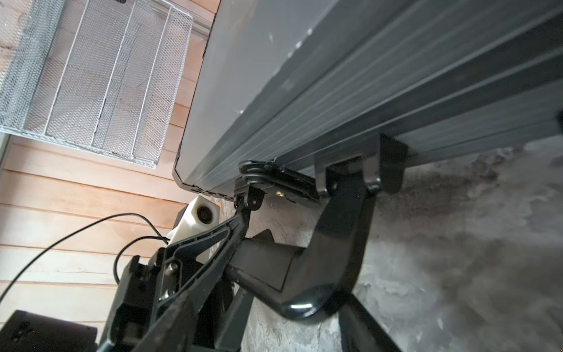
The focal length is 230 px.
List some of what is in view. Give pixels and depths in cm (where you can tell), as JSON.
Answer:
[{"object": "black case handle", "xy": [328, 256]}, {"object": "latch", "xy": [273, 180], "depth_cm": 12.6}]

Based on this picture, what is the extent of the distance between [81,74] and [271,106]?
55.9cm

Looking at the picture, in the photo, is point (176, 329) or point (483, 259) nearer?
point (176, 329)

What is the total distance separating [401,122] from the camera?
73 mm

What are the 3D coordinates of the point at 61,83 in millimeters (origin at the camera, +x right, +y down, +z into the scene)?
(-392, -153, 374)

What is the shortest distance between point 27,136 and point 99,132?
12.4cm

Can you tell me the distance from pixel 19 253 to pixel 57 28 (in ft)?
1.467

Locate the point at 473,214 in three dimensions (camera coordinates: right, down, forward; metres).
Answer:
(0.080, 0.015, 0.100)

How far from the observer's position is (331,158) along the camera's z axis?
98 mm

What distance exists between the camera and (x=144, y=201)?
543mm

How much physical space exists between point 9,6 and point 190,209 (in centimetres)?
53.8

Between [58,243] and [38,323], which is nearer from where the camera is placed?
[38,323]

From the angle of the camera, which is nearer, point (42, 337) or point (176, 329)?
point (176, 329)

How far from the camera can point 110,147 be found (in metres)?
0.442

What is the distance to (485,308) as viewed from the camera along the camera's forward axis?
0.090 m

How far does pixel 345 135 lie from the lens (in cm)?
8.4

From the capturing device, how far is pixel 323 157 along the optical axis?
10.2 cm

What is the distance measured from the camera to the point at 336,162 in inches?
3.75
